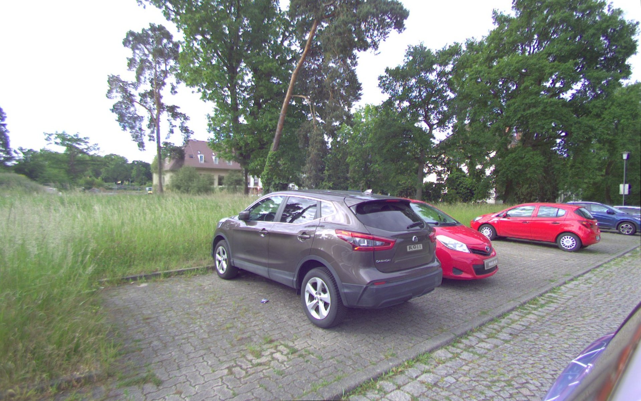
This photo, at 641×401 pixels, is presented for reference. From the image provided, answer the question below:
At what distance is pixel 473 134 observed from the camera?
31.7 m

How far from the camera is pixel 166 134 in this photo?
42.8 m

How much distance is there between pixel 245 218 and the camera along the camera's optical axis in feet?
17.7

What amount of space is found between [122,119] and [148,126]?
123 inches

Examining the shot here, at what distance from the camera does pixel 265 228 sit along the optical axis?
4.88m

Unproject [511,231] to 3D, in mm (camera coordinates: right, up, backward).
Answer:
(6991, -1204, -11848)

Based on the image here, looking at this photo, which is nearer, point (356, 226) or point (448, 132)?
point (356, 226)

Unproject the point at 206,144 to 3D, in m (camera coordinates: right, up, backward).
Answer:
(-10.77, 4.89, -32.51)

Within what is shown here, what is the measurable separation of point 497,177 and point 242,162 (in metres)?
29.7

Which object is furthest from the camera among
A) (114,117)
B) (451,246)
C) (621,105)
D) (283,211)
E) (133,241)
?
(114,117)

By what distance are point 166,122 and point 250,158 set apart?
18.5m

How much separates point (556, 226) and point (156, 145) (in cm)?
4153

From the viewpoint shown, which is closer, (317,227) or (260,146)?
(317,227)

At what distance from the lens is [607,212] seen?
17.7 metres

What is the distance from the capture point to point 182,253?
21.9ft

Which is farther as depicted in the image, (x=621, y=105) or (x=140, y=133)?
(x=140, y=133)

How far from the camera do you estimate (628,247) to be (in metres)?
11.5

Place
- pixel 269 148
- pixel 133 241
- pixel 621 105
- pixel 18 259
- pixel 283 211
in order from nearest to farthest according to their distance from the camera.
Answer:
1. pixel 18 259
2. pixel 283 211
3. pixel 133 241
4. pixel 269 148
5. pixel 621 105

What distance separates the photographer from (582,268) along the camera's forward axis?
7589 millimetres

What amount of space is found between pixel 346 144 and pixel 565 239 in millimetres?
49038

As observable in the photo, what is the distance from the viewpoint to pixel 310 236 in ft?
13.6

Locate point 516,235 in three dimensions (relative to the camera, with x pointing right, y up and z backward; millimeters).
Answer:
(7115, -1318, -11755)

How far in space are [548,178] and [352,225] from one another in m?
60.5
